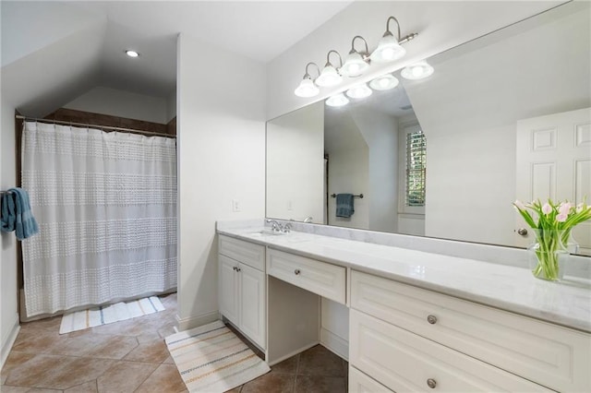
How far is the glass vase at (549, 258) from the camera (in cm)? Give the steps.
Edges: (549, 230), (549, 281)
Actual size ≈ 18.1 cm
Size in pixels = 281 - 230 = 51 px
Focal length ≈ 260 px
Depth = focal length × actual size / size in pixels = 260 × 18.1 / 51 = 92.3 cm
